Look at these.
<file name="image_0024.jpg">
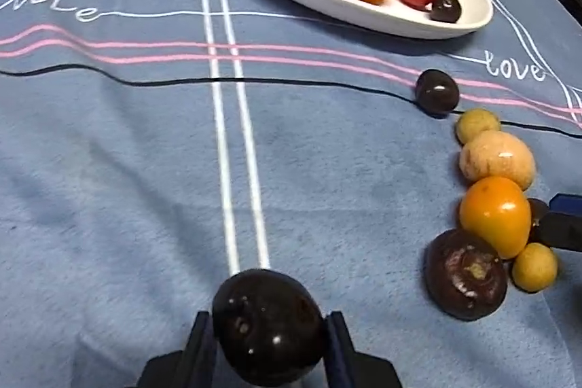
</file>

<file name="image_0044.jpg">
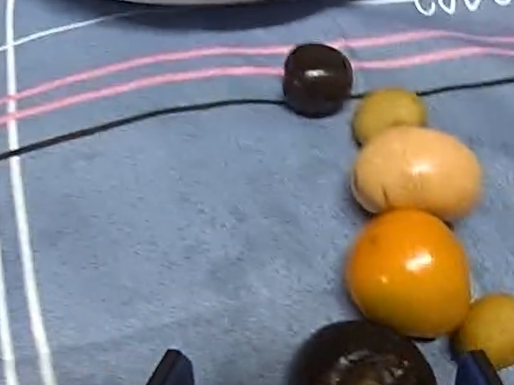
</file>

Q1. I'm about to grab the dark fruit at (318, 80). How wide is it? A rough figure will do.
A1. 0.03m

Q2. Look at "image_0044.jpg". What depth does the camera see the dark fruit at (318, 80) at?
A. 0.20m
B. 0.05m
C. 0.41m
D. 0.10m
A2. A

